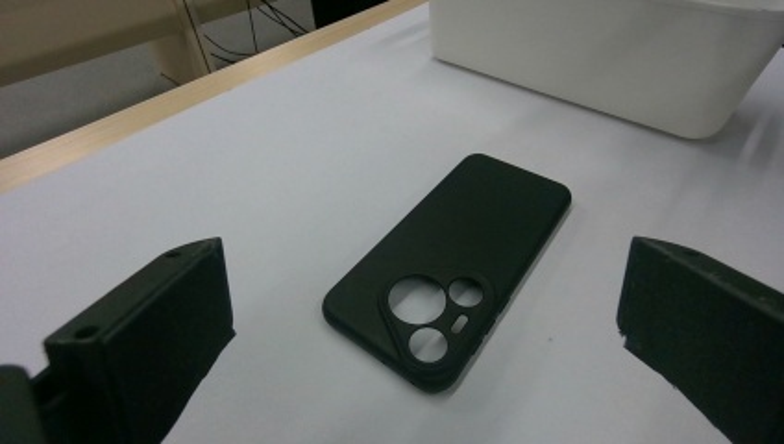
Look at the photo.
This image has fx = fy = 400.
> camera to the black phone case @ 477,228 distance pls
About 0.244 m
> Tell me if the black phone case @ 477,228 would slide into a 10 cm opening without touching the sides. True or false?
True
